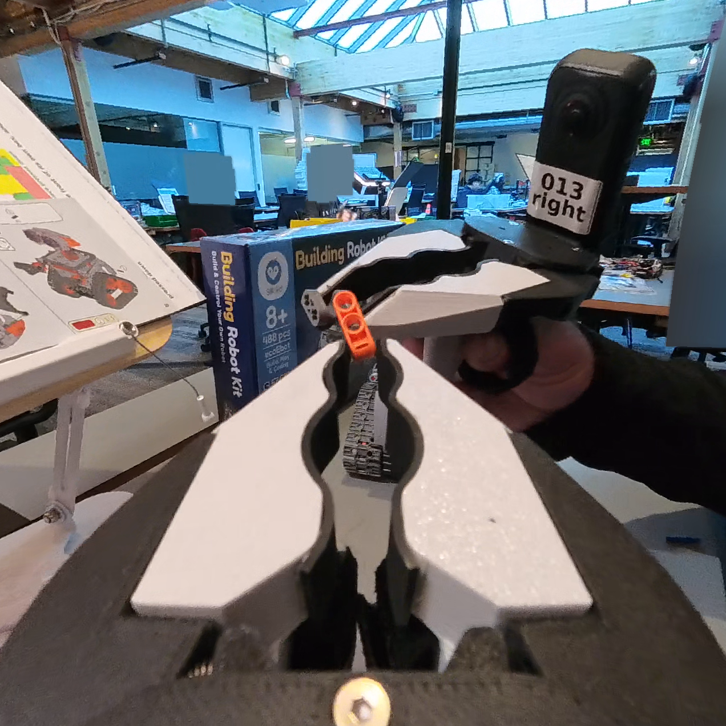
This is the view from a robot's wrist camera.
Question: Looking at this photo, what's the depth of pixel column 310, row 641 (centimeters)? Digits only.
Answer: 26.3

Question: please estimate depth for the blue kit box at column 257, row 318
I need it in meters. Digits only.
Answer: 0.432

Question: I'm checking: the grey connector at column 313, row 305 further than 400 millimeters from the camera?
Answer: No

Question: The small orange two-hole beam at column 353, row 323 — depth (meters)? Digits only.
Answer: 0.152

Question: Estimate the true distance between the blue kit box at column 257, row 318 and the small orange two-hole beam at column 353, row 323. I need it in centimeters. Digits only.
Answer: 29.7

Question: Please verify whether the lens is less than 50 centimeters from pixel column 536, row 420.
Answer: Yes

